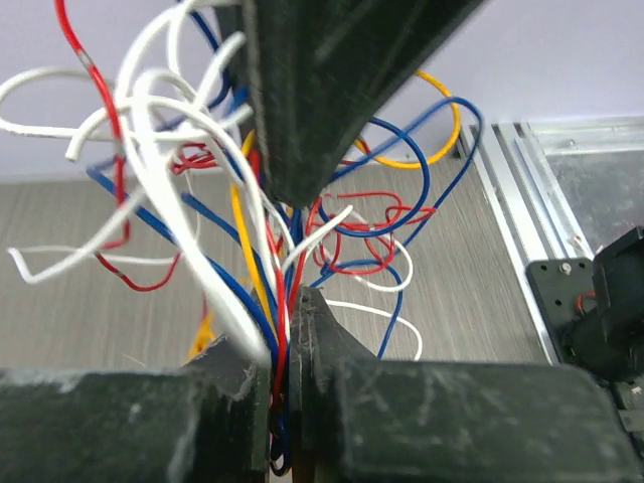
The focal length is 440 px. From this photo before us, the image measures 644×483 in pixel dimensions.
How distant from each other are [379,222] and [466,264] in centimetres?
10.3

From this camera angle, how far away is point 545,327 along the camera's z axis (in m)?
0.436

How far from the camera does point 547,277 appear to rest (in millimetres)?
457

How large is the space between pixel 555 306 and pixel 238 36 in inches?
17.40

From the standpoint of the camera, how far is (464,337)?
0.428 m

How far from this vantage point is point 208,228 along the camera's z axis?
1.612ft

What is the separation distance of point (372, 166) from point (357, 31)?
1.529 feet

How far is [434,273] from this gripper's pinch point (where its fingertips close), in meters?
0.344

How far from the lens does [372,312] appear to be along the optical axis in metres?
0.440

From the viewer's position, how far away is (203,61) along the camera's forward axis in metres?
0.459

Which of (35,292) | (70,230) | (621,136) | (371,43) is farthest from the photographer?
(621,136)

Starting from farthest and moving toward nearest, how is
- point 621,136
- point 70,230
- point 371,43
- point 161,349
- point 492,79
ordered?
point 621,136 → point 492,79 → point 70,230 → point 161,349 → point 371,43

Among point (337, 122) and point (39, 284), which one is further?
point (39, 284)

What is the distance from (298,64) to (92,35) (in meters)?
0.452

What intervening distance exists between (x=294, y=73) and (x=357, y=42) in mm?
17

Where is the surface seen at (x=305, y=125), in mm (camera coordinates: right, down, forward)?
(-4, -25, 94)

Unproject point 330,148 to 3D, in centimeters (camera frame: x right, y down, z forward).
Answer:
(0.2, -2.2, 10.3)

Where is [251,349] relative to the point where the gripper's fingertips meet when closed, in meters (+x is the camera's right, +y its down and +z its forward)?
(-0.003, 0.003, -0.061)

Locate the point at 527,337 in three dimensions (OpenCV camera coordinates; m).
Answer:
(0.198, 0.093, 0.429)

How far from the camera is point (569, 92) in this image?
1.832ft

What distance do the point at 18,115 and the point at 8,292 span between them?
21.4 centimetres

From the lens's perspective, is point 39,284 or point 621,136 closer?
point 39,284

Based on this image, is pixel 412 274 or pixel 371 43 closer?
pixel 371 43

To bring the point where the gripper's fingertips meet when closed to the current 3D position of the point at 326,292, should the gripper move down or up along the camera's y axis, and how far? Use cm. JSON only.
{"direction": "down", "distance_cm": 3.4}

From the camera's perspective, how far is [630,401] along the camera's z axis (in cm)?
38.7

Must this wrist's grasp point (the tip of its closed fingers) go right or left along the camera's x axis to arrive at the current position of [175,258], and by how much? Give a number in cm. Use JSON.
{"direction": "left", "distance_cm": 14.7}

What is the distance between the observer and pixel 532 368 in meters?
0.036
